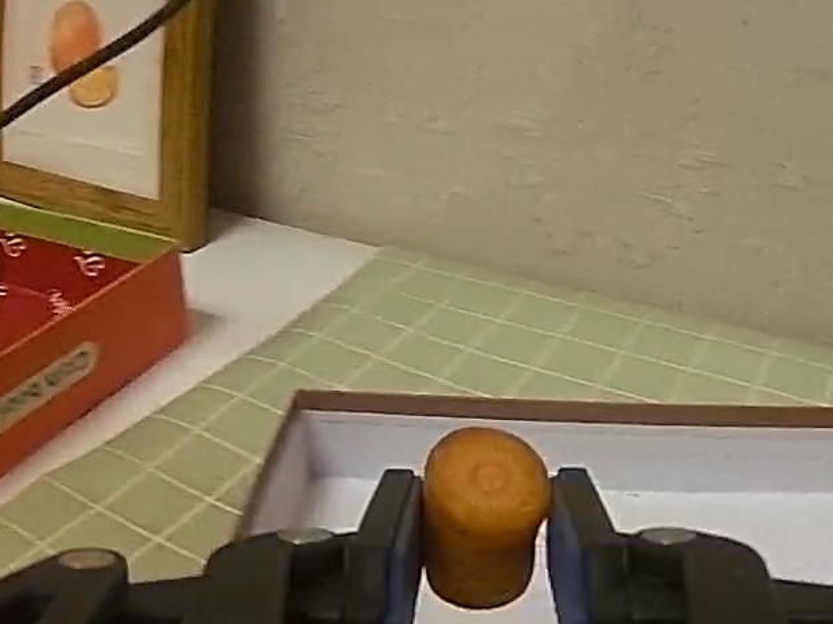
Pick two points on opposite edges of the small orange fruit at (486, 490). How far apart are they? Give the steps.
Real span ≈ 2.7 cm
Opposite edges: (486, 427), (486, 609)
Span in pixels = 609 − 427 = 182 px
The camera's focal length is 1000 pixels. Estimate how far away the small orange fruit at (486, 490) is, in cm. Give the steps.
Distance from the camera = focal length × real span ÷ span in pixels = 1000 × 2.7 ÷ 182 = 14.8 cm
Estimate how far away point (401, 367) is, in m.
0.515
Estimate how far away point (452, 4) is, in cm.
60.2
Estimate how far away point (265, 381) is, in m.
0.499
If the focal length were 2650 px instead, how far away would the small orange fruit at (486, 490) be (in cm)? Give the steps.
Distance from the camera = focal length × real span ÷ span in pixels = 2650 × 2.7 ÷ 182 = 39.3 cm
